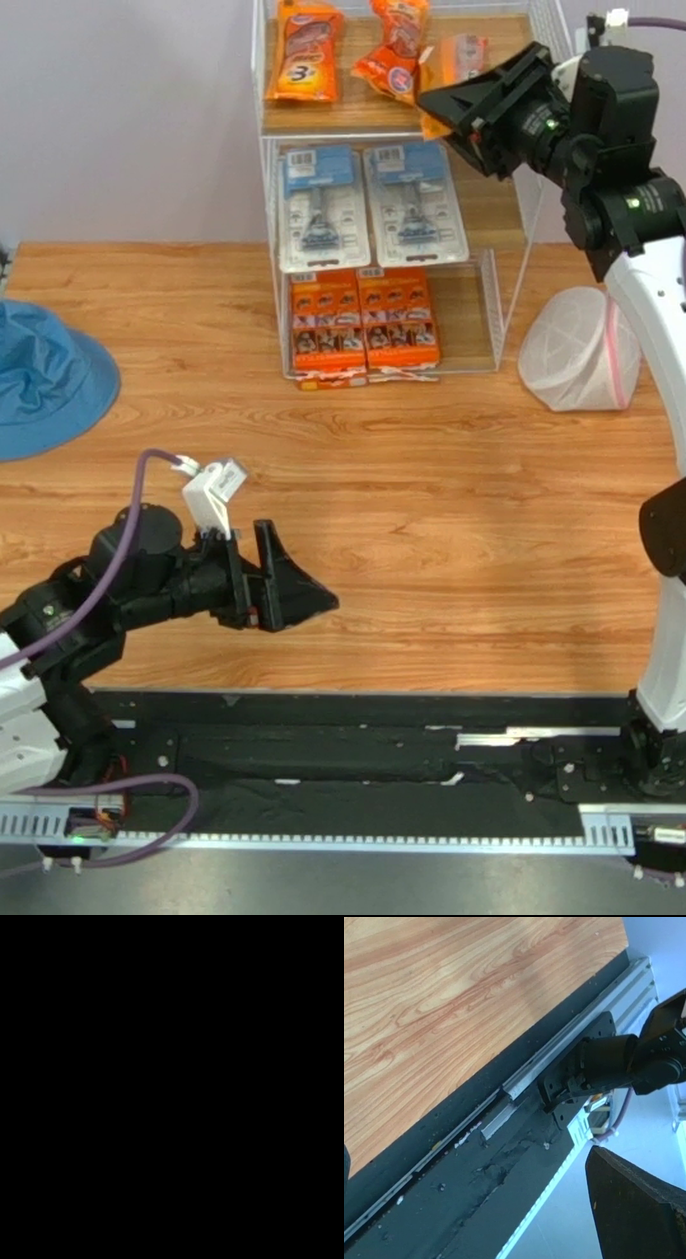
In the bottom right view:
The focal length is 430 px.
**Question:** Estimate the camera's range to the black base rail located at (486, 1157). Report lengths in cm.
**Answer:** 39.2 cm.

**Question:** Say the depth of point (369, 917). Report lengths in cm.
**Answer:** 30.3 cm.

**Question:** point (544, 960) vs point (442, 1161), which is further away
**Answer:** Point (544, 960).

